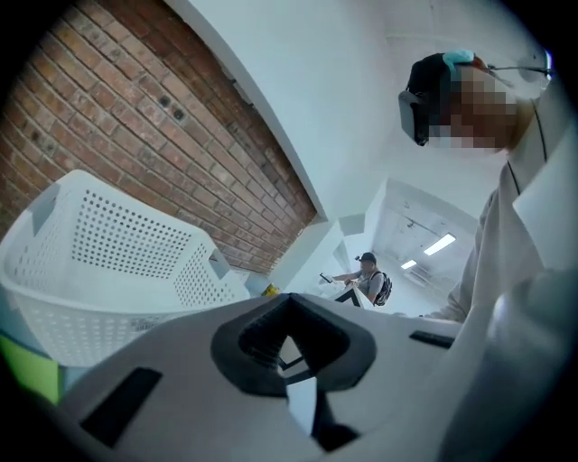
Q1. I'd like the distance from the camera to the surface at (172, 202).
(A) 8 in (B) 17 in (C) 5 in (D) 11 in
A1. B

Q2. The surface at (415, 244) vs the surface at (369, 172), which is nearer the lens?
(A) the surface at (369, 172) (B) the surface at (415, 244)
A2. A

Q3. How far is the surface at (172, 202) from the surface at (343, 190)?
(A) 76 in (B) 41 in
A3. B

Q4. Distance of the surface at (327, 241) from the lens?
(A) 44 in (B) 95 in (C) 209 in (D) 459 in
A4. A

